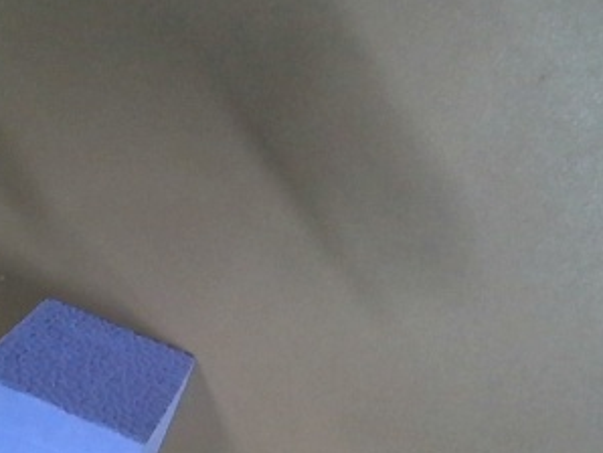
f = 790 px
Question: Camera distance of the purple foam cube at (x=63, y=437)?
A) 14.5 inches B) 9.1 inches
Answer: B) 9.1 inches

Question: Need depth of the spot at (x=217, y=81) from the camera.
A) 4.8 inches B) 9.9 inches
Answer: B) 9.9 inches

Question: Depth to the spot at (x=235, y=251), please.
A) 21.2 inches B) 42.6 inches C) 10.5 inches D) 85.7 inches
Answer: C) 10.5 inches

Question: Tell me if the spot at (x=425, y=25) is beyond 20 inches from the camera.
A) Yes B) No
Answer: B) No

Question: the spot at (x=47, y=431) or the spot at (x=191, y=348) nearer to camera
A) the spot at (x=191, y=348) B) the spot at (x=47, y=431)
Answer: B) the spot at (x=47, y=431)

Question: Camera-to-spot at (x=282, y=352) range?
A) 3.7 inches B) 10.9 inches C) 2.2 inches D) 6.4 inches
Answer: B) 10.9 inches

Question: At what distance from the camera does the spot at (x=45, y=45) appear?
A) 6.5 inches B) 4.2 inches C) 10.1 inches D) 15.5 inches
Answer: C) 10.1 inches

